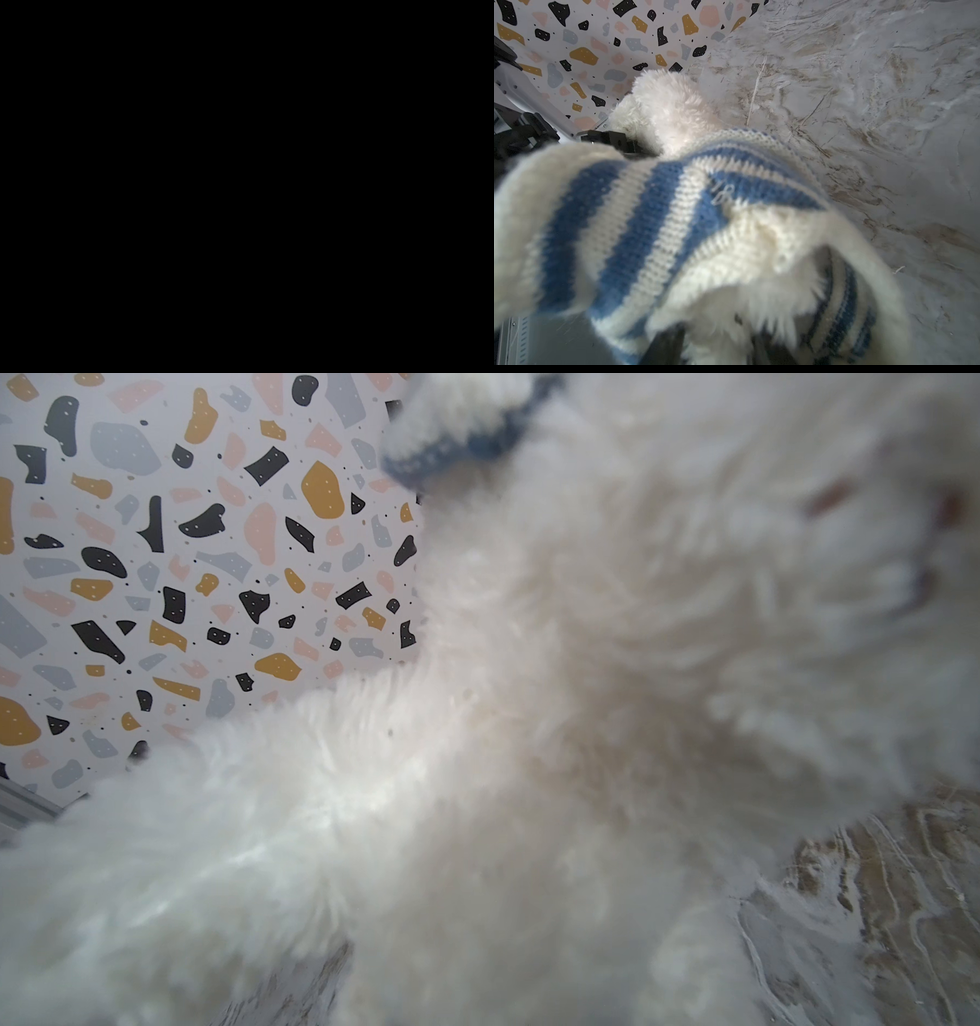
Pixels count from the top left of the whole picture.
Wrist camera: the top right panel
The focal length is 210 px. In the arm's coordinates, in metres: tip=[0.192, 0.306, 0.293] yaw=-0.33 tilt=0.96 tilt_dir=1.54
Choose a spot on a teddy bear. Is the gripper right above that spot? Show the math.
Teddy bear: pixel (673, 107)
Going straight down, the gripper lands at: (782, 284)
Gap right in the picture: about -0.037 m
Gap up in the picture: about 0.124 m
Picture right, in the arm's axes = (cos(yaw), sin(yaw)) = (cos(-0.33), sin(-0.33)) = (0.946, -0.324)
Picture up, in the arm's axes = (-sin(yaw), cos(yaw)) = (0.324, 0.946)
Move = gap right * picture right + gap up * picture up = -0.037 * (0.946, -0.324) + 0.124 * (0.324, 0.946) = (0.005, 0.129) m
Goal = tip + move = (0.192, 0.306) + (0.005, 0.129) = (0.197, 0.435) m
Length of the move = sqrt(0.005^2 + 0.129^2) = 0.129 m
Lined up (within 0.02 m)? 0.129 >= 0.02, so no
